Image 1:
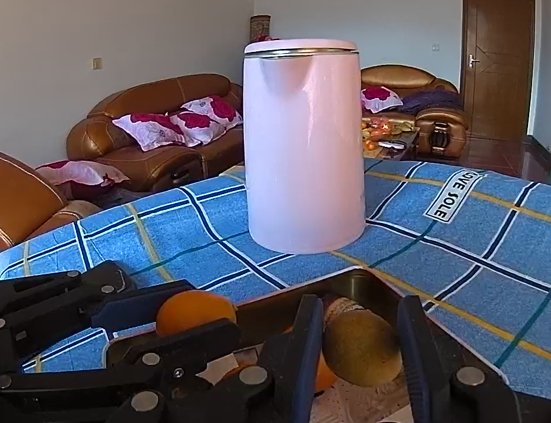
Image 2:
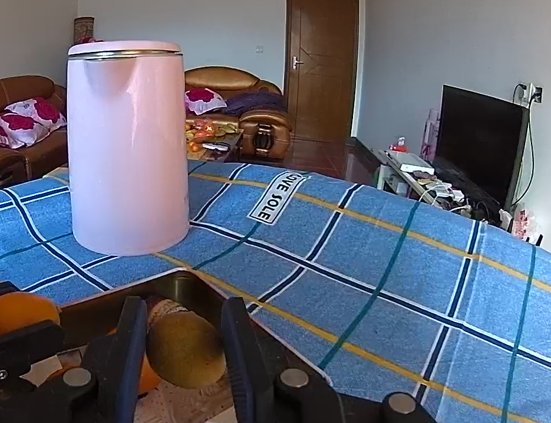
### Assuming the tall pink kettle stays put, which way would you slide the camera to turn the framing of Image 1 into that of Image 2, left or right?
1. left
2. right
2

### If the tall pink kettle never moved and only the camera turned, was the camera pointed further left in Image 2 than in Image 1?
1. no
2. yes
1

